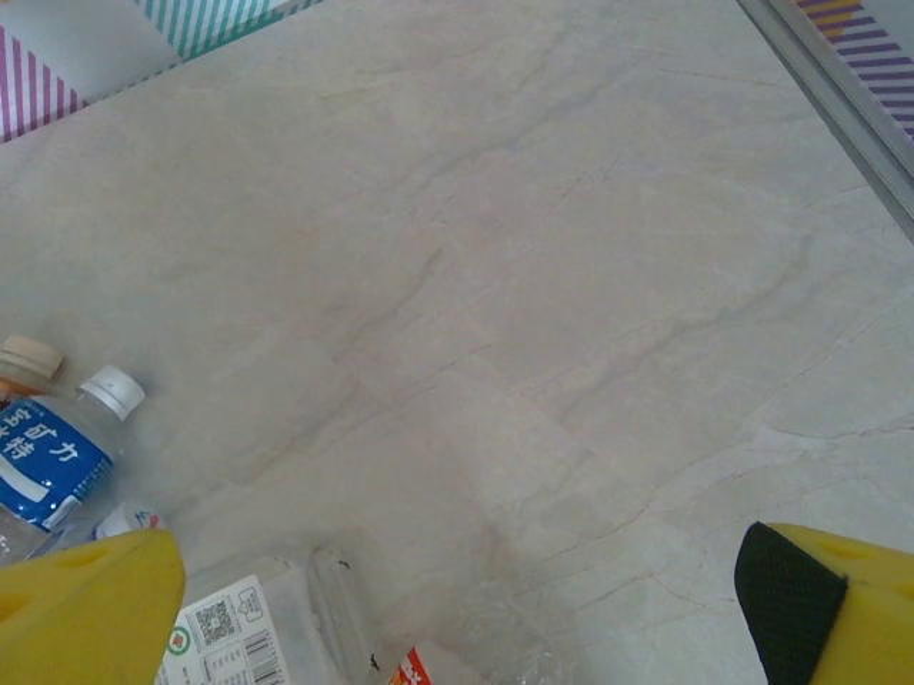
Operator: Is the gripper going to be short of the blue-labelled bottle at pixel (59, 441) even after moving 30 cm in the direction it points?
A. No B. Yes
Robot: A. No
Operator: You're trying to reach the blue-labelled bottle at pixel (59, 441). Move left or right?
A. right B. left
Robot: B. left
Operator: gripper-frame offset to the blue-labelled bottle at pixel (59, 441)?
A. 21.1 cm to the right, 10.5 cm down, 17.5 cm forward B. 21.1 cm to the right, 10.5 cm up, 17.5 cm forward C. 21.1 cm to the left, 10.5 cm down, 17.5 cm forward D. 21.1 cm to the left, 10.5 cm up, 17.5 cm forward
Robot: C. 21.1 cm to the left, 10.5 cm down, 17.5 cm forward
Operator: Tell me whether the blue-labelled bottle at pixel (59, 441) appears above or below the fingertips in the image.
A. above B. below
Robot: A. above
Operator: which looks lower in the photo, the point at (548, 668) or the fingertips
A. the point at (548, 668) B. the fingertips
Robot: A. the point at (548, 668)
